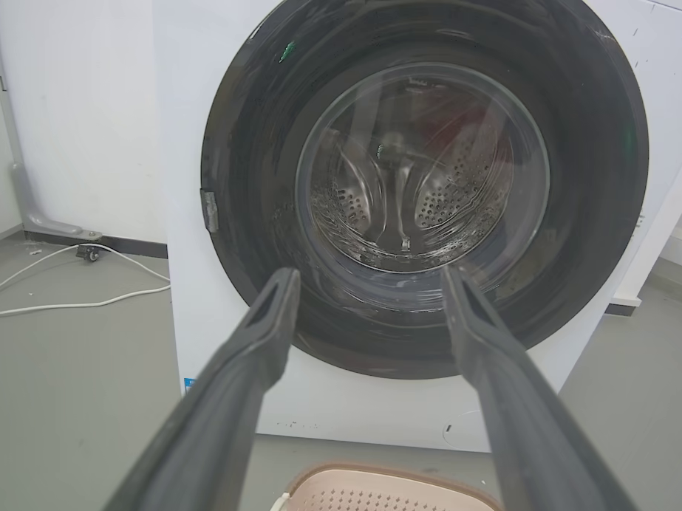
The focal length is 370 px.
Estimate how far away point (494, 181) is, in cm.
46.6
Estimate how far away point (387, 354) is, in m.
0.51
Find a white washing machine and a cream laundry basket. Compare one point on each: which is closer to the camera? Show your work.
White washing machine: at (404, 137), depth: about 43.9 cm
Cream laundry basket: at (345, 497), depth: about 49.5 cm
Depths: 43.9 < 49.5
Answer: white washing machine
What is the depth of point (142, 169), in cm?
100.1
